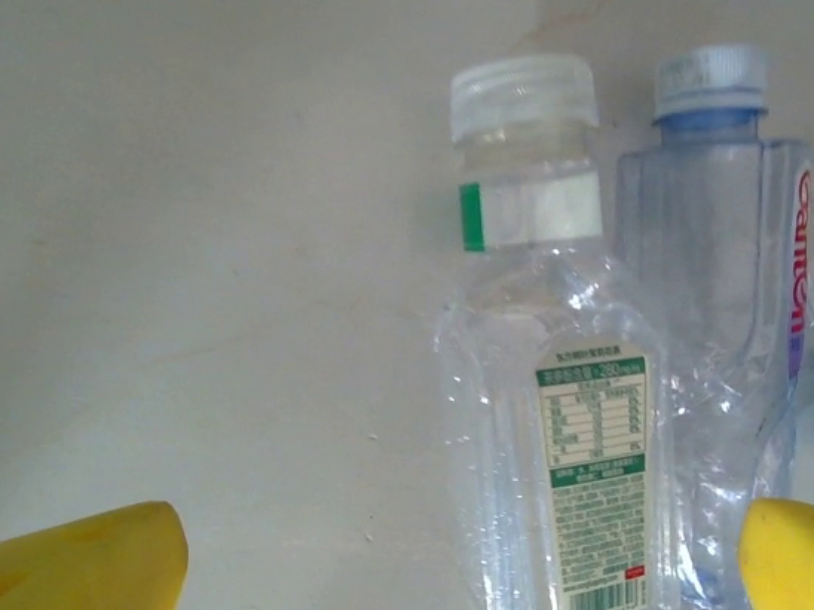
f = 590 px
[request] Reading the picture upward from its lower edge, which comes last, the green-label bottle at <569, 448> or the Ganten bottle at <718, 345>?
[reply] the Ganten bottle
[request] Seen from the camera, does reaching the green-label bottle at <569, 448> from its right put the hand between the Ganten bottle at <718, 345> and the green-label bottle at <569, 448>?
[reply] yes
[request] If this photo were flipped upside down, would the Ganten bottle at <718, 345> appear above the green-label bottle at <569, 448>?
[reply] no
